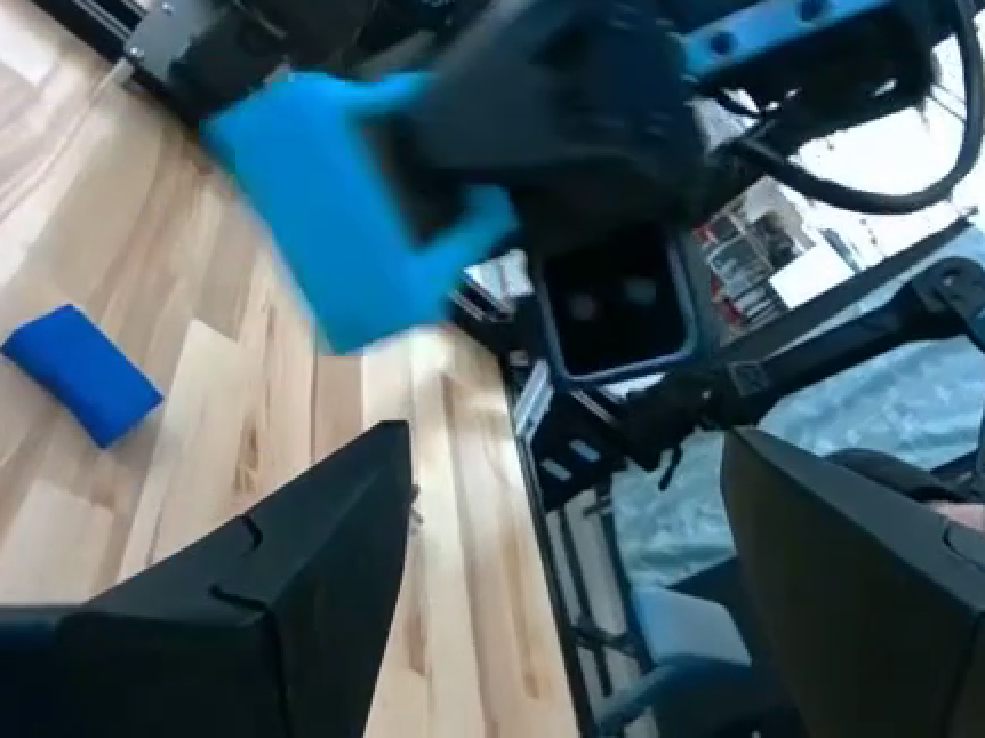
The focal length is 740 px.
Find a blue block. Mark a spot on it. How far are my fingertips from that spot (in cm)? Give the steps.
Where the fingertips would meet: at (564, 464), depth: about 11.0 cm
Blue block: at (62, 350), depth: about 32.0 cm
Forward = object depth - fingertip depth = 32.0 - 11.0 = 21.0 cm
Right of the fingertips: about -19.9 cm
Down from the fingertips: about -1.2 cm
Total distance = sqrt(forward^2 + right^2 + down^2) = sqrt(21.0^2 + (-19.9)^2 + (-1.2)^2) = 29.0 cm
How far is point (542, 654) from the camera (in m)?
0.496
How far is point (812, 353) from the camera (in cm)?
76.6
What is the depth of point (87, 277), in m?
0.380
